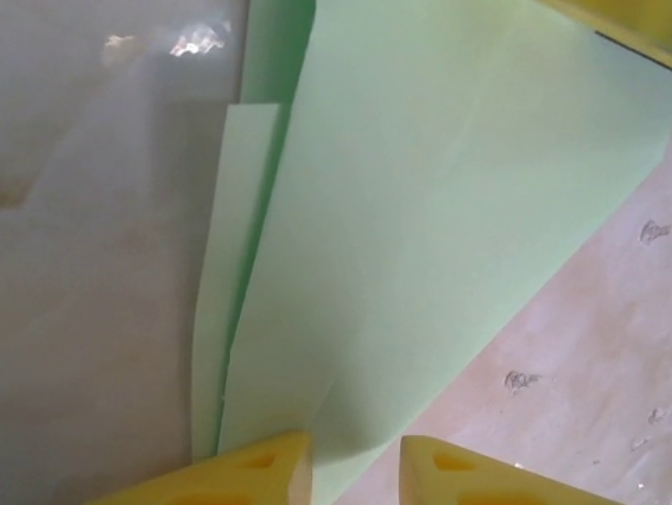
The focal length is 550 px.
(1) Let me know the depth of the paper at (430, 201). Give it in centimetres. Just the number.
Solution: 9.2
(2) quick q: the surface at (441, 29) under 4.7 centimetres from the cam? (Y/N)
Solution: N.
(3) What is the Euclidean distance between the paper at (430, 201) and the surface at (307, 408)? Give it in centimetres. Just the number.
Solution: 4.0
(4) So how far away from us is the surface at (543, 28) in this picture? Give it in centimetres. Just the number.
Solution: 9.3
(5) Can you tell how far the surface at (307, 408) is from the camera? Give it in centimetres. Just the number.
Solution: 9.1
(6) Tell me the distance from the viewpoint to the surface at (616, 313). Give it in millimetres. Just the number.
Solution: 137
